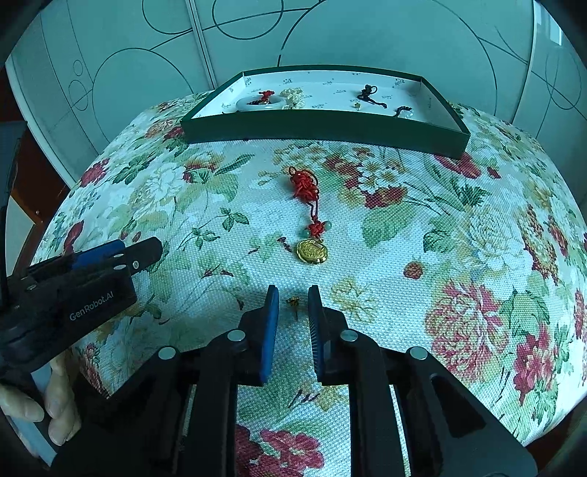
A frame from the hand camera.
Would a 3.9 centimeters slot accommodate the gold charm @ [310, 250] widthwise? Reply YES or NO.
YES

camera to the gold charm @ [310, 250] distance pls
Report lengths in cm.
14.2 centimeters

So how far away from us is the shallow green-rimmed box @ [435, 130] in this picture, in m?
0.171 meters

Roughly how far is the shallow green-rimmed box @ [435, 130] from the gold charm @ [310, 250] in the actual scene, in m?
0.172 meters

